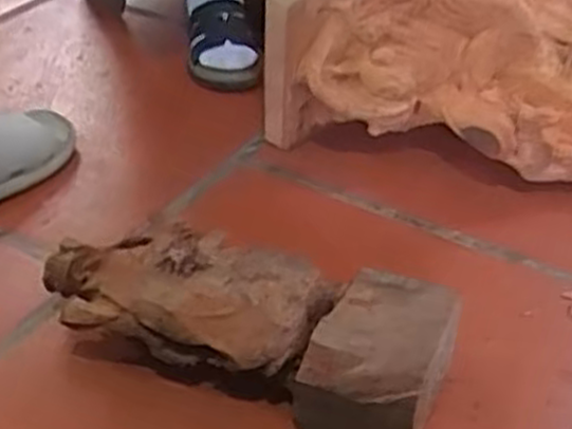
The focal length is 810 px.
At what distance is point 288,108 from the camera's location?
3.385 ft

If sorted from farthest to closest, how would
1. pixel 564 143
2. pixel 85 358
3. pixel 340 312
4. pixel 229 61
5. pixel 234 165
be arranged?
1. pixel 229 61
2. pixel 234 165
3. pixel 564 143
4. pixel 85 358
5. pixel 340 312

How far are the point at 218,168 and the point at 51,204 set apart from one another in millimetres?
199

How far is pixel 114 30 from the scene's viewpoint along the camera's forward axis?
1.328 metres

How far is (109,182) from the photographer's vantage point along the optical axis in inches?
39.80

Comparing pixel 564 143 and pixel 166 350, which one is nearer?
pixel 166 350

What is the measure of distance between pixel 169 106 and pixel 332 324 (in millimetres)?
563

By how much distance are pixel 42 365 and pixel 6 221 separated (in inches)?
8.36

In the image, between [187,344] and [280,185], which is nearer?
[187,344]

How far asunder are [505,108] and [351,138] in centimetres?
21.6

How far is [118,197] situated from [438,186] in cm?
38.2

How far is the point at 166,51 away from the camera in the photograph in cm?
122.1

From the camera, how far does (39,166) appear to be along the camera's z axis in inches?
38.94

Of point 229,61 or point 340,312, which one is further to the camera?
point 229,61

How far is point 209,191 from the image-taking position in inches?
39.23

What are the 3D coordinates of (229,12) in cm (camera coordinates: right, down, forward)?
(-7.5, -28.1, 117.7)

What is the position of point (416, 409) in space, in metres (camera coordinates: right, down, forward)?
(0.103, 0.155, 0.625)

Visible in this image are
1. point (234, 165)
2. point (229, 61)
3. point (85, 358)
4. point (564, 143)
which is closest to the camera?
point (85, 358)

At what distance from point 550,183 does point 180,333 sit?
497mm

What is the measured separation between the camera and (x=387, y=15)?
0.969 metres

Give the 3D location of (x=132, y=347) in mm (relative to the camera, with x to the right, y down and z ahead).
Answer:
(-143, 126, 776)

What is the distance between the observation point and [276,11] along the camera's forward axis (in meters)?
0.931

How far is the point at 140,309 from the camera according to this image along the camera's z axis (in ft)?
2.336
